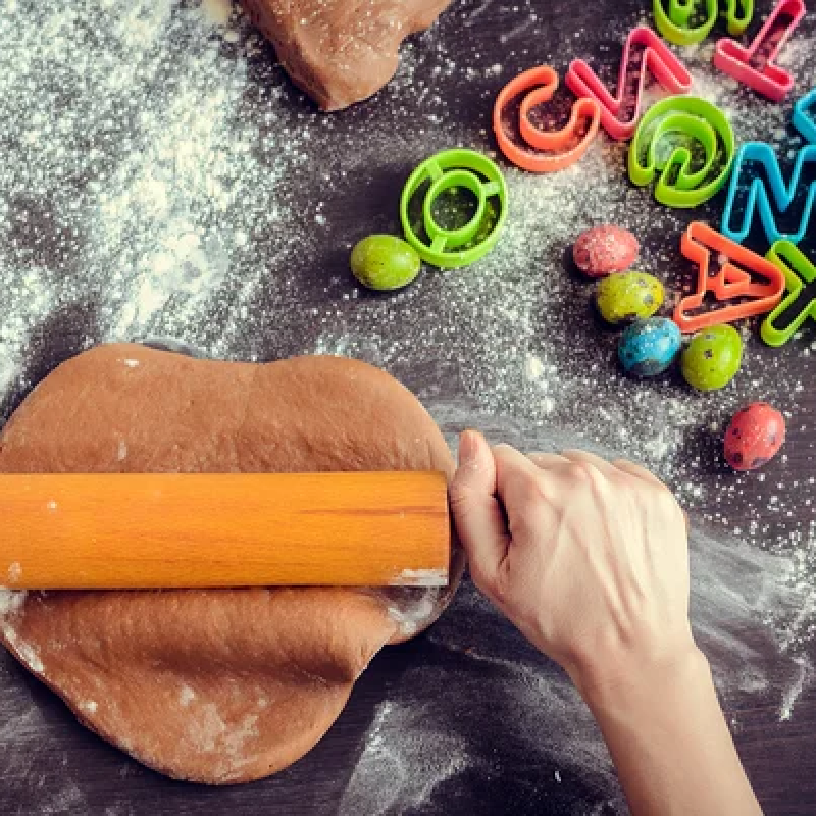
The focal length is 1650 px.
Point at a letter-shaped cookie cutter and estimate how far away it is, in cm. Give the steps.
Pixel: (631, 80)
Endpoints: (596, 103), (674, 54)
Apparent span = √((674 − 596)² + (103 − 54)²) = 92 px
Actual span ≈ 4.8 cm
Distance = focal length × actual span / apparent span = 1650 × 4.8 / 92 = 86.1 cm
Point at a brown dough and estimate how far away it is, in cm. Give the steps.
Pixel: (213, 639)
Endpoints: (188, 778), (233, 366)
Apparent span = √((233 − 188)² + (778 − 366)²) = 414 px
Actual span ≈ 19.8 cm
Distance = focal length × actual span / apparent span = 1650 × 19.8 / 414 = 78.9 cm
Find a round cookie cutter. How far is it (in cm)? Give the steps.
Pixel: (447, 182)
Endpoints: (441, 268), (468, 149)
Apparent span = √((468 − 441)² + (268 − 149)²) = 122 px
Actual span ≈ 6.3 cm
Distance = focal length × actual span / apparent span = 1650 × 6.3 / 122 = 85.2 cm
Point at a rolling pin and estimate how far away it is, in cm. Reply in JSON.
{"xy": [200, 529], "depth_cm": 73.8}
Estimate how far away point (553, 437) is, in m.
0.833
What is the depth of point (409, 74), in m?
0.880
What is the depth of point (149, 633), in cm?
77.8
